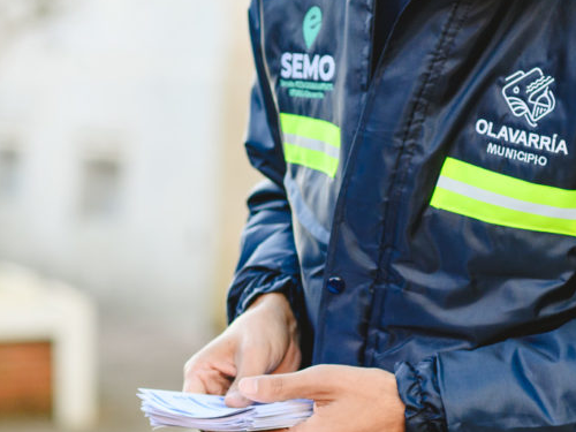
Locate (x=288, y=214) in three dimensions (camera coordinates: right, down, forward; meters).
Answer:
(0.00, 0.00, 2.30)

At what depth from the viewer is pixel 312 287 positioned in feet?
6.50

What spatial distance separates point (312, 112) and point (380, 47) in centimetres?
18

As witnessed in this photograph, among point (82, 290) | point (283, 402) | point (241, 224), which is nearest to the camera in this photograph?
point (283, 402)

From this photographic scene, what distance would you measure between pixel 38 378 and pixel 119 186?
4.75 meters

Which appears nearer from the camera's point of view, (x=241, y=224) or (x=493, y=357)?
(x=493, y=357)

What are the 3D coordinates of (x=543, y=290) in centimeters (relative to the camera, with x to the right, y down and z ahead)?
(32, 9, 173)

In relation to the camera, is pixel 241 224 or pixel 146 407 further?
pixel 241 224

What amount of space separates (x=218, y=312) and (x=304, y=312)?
827cm

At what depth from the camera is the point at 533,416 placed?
1683mm

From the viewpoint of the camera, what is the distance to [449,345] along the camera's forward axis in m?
1.77

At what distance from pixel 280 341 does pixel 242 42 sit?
27.4ft

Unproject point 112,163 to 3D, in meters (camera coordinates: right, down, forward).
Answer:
(-1.55, -0.47, 12.49)

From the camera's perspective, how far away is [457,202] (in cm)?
176

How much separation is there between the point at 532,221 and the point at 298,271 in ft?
1.67

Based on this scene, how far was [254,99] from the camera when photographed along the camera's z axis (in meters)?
2.33

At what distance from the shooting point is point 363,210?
1.81 meters

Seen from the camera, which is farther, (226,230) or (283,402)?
(226,230)

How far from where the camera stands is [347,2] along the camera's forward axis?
192 cm

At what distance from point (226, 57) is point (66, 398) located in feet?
11.3

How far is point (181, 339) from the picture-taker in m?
10.4

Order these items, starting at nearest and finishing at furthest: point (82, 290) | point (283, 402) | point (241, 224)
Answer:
point (283, 402)
point (241, 224)
point (82, 290)

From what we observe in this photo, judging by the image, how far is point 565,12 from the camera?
172cm
